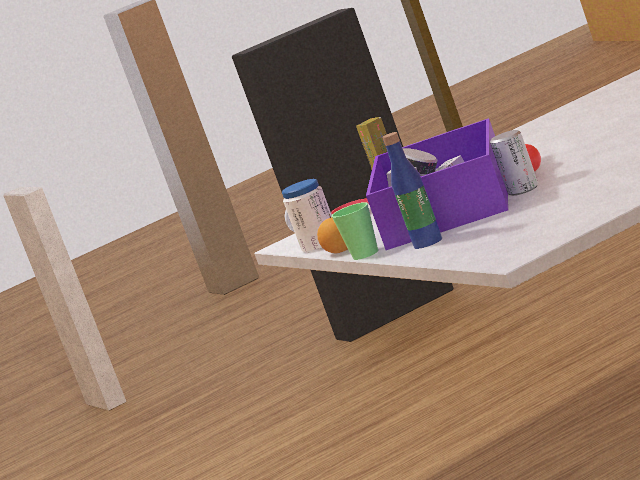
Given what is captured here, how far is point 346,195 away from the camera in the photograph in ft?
20.343

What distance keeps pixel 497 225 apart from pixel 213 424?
1.897 metres

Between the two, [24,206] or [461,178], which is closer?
[461,178]

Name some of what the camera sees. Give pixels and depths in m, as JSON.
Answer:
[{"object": "bottle", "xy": [411, 196], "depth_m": 4.221}, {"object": "cup", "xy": [357, 230], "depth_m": 4.319}]

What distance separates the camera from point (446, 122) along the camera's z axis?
6498mm

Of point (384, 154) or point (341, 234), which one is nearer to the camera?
point (341, 234)

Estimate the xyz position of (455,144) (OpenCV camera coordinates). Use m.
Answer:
(0.293, -0.206, 4.652)

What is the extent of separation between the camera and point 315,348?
629.7 cm

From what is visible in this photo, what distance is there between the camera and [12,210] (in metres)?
6.436

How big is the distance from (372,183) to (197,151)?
9.674 feet

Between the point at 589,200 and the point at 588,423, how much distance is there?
2.867 feet

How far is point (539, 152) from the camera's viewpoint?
4.534 metres

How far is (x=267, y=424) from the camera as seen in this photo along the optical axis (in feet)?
18.806

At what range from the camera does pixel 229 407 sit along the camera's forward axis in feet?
19.746

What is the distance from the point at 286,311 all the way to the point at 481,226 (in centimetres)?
264.8

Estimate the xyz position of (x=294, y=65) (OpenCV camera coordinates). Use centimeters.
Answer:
(-7.2, -49.6, 611.1)

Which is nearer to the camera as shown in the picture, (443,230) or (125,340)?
(443,230)

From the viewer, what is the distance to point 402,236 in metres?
4.327
